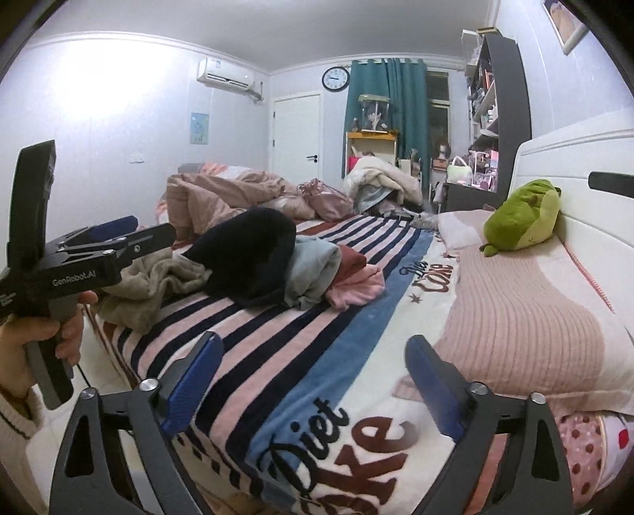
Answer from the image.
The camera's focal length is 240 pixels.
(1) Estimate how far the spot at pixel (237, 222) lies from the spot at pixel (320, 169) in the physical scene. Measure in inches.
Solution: They're about 123 in apart.
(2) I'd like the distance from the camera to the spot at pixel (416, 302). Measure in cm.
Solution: Roughly 51 cm from the viewpoint.
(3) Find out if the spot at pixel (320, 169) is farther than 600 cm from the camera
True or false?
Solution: False
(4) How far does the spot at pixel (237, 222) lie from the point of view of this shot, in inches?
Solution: 20 in.
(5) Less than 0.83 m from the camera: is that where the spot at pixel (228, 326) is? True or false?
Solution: True
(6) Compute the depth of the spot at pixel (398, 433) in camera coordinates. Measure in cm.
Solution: Maybe 23 cm.
